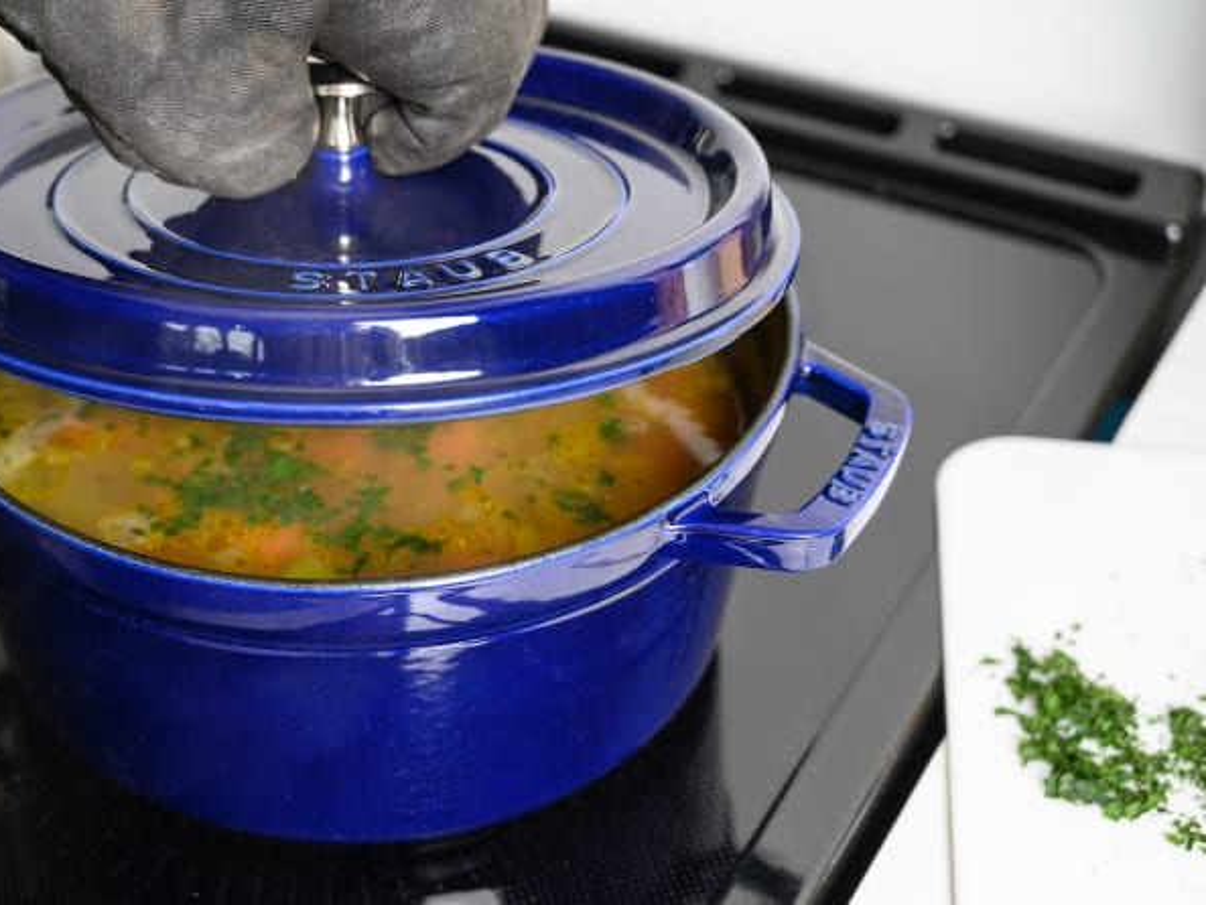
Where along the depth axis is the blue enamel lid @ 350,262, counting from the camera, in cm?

67.1

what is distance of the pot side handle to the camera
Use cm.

68.5

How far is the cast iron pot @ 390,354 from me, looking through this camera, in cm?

63.1

